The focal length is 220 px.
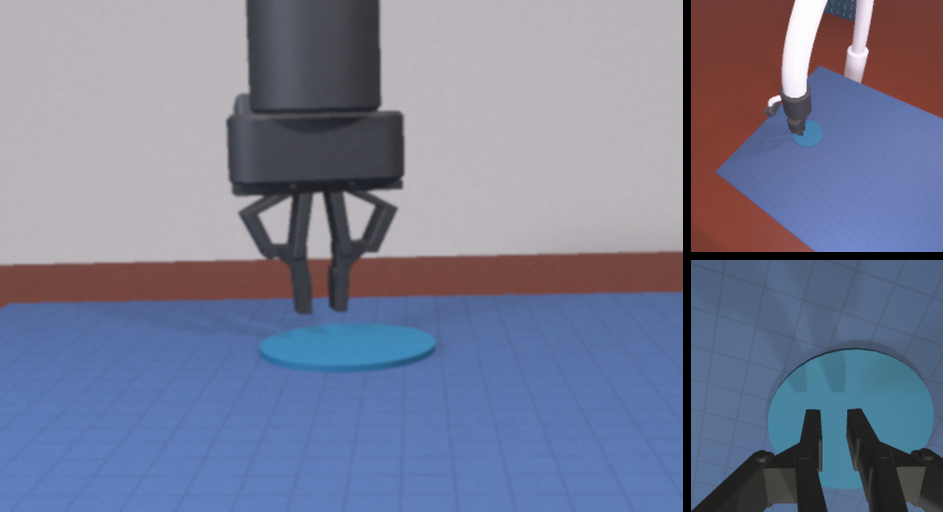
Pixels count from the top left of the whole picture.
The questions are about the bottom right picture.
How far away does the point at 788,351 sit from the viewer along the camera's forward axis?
4.77 inches

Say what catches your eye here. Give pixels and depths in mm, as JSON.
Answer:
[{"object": "coaster", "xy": [842, 389], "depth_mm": 127}]

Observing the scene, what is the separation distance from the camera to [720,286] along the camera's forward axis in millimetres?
107

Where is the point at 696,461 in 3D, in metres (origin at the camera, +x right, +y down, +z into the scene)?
(-0.084, 0.052, 0.153)

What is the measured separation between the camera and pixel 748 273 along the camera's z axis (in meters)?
0.105

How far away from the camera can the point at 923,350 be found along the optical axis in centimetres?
12.2

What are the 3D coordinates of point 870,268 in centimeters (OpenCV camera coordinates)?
(2.5, -5.6, 10.5)

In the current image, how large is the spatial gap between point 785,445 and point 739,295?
0.092 meters

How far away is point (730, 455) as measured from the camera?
0.496 feet

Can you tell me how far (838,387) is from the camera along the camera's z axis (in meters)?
0.126

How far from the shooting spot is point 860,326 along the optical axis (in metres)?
0.116

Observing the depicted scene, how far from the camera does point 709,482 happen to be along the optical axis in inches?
6.35
